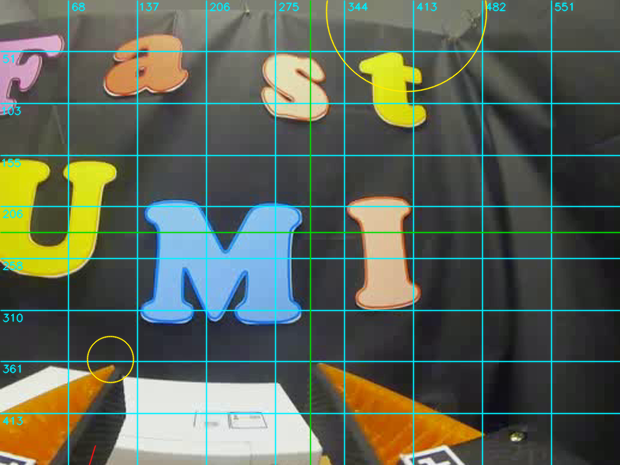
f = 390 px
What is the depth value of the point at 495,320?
about 801 millimetres
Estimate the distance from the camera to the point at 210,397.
about 476 millimetres
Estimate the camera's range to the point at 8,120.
about 727 millimetres
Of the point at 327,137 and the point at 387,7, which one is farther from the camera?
the point at 387,7
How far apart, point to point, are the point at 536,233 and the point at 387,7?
about 1800 millimetres
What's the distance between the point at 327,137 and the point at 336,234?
about 267 millimetres
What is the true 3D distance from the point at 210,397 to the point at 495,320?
about 642 millimetres
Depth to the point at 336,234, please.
about 852 millimetres
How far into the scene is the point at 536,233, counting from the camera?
about 765 millimetres
